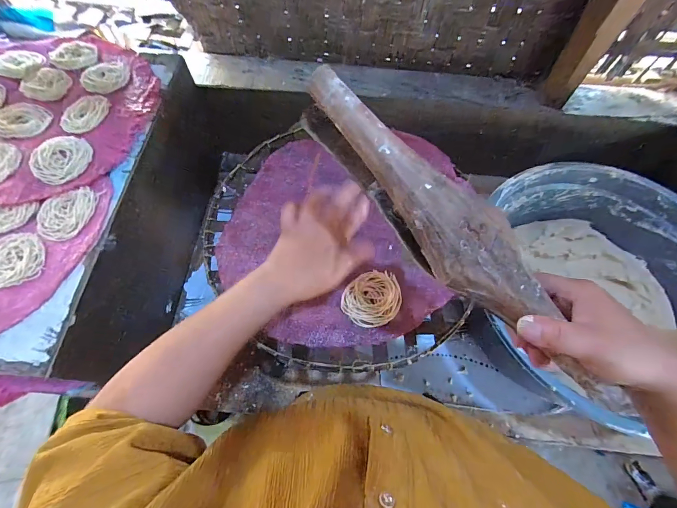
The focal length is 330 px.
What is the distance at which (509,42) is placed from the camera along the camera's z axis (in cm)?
69.9

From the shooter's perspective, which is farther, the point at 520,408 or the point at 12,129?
the point at 520,408

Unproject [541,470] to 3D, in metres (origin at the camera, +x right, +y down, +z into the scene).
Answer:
(0.157, 0.168, 0.258)

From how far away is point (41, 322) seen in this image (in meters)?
0.37

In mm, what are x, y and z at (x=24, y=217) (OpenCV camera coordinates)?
(-402, -47, 426)

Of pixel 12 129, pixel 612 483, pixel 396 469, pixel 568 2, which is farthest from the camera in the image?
pixel 612 483

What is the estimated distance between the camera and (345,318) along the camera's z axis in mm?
417

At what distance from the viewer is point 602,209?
0.62 m

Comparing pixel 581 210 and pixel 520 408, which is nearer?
pixel 520 408

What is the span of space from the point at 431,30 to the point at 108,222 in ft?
2.29

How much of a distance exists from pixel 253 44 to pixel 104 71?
13.83 inches

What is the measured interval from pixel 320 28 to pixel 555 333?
74.0 cm

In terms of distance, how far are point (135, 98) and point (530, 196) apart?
68.5cm

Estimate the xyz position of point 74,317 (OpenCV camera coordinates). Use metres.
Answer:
(-0.305, 0.073, 0.385)

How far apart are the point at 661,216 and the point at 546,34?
16.30 inches

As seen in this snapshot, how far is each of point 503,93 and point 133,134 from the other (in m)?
0.75

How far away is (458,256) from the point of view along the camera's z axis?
23.9cm

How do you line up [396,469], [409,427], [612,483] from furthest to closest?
[612,483]
[409,427]
[396,469]

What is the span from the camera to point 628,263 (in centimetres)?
61.0

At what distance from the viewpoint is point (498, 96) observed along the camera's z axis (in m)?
0.75

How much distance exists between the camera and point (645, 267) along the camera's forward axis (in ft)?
2.00

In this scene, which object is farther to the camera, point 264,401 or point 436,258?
point 264,401

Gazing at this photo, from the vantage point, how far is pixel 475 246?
0.24m
